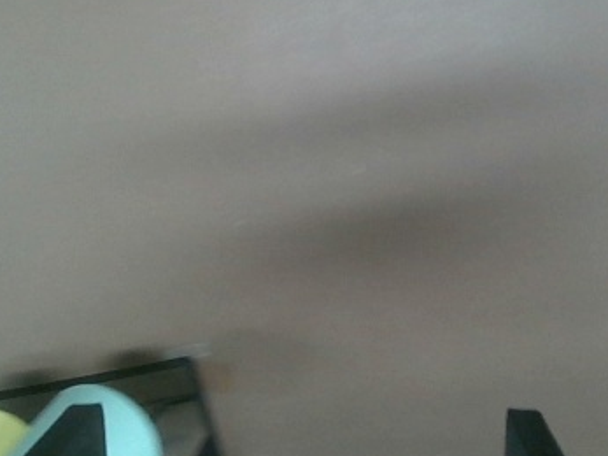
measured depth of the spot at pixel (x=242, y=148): 45.4 centimeters.
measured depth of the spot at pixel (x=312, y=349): 48.6 centimeters.
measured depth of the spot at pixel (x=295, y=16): 42.5 centimeters.
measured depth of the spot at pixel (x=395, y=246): 45.7 centimeters.
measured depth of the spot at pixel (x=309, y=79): 43.5 centimeters.
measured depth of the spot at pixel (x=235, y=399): 50.4 centimeters.
